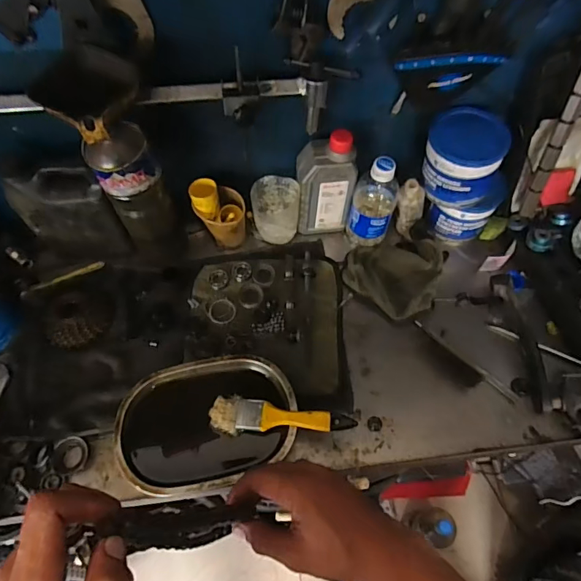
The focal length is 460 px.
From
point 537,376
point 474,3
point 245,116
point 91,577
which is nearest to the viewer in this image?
point 91,577

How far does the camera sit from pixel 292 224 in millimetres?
692

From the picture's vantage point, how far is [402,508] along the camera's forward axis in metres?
1.318

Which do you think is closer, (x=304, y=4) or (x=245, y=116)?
(x=304, y=4)

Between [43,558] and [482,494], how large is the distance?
133.2 cm

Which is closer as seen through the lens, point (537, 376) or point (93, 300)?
point (537, 376)

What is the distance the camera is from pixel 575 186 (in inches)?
27.71

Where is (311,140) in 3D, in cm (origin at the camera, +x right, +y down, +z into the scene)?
(2.8, -20.7, 63.4)

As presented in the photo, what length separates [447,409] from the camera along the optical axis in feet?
1.979

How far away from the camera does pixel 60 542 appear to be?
0.253 metres

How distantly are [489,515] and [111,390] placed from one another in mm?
1156

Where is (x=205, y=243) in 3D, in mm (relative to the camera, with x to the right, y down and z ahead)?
(-140, -77, 749)

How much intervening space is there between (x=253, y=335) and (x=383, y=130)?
34.2 centimetres

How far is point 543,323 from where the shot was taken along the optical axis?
659 mm

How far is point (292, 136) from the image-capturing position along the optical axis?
69.3cm

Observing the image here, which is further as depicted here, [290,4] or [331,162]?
[331,162]

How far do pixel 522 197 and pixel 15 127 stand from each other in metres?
0.695

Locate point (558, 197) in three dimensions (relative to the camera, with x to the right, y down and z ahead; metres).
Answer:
(0.409, -0.142, 0.700)

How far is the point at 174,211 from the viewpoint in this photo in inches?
26.93

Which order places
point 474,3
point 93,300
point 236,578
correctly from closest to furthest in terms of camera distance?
1. point 474,3
2. point 93,300
3. point 236,578

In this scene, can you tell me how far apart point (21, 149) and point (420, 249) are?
1.846 feet

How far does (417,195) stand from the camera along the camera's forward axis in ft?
2.174

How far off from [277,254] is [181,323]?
0.183 m
